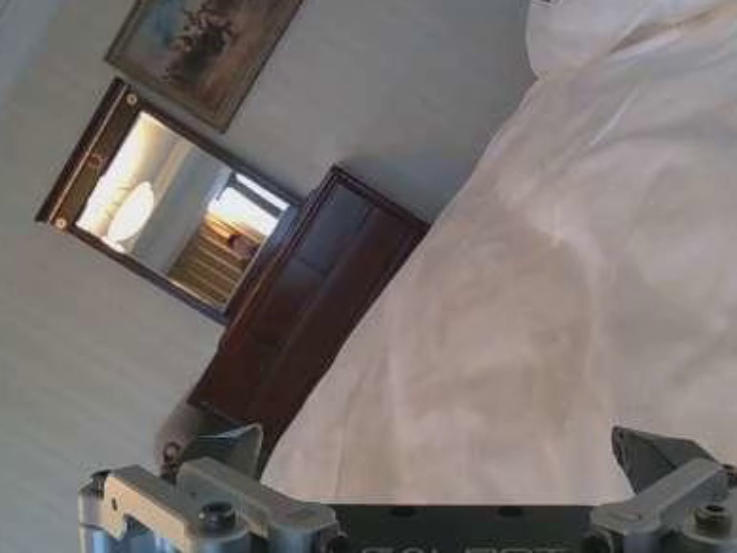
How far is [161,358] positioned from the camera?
3556 millimetres

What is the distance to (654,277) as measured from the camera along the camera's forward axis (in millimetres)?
463

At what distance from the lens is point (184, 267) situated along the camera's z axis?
3461 millimetres

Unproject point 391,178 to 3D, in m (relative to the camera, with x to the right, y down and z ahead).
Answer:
(0.107, -0.448, 3.415)

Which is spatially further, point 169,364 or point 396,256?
point 169,364

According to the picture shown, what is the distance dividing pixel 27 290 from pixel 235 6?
5.308 feet

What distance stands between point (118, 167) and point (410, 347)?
2748mm

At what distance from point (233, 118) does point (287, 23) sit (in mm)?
482

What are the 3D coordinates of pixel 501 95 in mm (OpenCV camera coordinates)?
(605, -823, 3349)

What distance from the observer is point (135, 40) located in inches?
130.40

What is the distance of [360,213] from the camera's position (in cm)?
299.5

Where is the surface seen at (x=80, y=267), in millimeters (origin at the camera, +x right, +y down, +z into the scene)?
(-1327, -39, 3487)

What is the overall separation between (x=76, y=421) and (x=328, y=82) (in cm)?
199.9

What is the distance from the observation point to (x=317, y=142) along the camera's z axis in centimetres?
339.0

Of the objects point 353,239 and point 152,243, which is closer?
point 353,239

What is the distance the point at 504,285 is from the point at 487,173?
0.557 m

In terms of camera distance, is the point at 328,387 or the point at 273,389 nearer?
the point at 328,387

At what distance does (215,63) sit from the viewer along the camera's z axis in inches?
131.00

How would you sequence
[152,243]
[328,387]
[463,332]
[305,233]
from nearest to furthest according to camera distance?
[463,332], [328,387], [305,233], [152,243]

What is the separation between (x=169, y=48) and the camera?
10.883ft

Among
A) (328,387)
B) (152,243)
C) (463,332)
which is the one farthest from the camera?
(152,243)

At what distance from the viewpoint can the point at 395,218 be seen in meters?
2.999

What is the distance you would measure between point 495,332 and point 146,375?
123.47 inches
